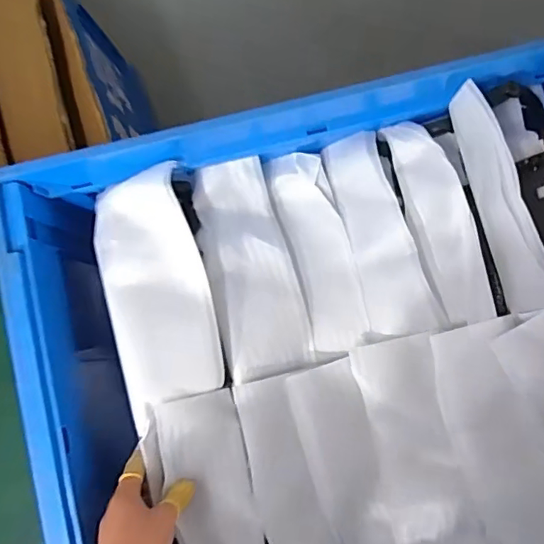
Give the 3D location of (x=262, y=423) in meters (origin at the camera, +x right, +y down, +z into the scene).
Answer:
(-0.006, 0.154, 0.552)

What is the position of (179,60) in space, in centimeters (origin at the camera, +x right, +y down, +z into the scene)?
(-24.9, -59.2, 157.3)

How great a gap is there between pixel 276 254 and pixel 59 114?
42.9 cm

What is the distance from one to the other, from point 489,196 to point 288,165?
22.4 cm

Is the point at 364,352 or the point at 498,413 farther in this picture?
the point at 364,352

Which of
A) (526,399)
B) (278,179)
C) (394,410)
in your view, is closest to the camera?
(526,399)

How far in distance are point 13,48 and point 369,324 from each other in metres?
0.70

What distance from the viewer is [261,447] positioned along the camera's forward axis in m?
0.55

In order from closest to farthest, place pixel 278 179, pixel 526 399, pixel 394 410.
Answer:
pixel 526 399 → pixel 394 410 → pixel 278 179

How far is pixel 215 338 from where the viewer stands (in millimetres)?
551

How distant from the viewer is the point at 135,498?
1.608 ft

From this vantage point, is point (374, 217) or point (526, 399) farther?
point (374, 217)

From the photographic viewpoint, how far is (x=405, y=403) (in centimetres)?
55.3

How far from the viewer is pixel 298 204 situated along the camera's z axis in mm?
613

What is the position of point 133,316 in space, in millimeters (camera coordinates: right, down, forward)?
(-129, 44, 543)

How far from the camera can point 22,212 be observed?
20.93 inches

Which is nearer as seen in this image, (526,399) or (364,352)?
(526,399)

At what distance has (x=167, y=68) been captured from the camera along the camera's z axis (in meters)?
1.58

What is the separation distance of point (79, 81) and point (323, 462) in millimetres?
676

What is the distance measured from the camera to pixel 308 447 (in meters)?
0.56

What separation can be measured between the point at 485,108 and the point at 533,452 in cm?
33.3

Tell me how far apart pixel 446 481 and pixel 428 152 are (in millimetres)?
338

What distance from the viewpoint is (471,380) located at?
1.712 ft
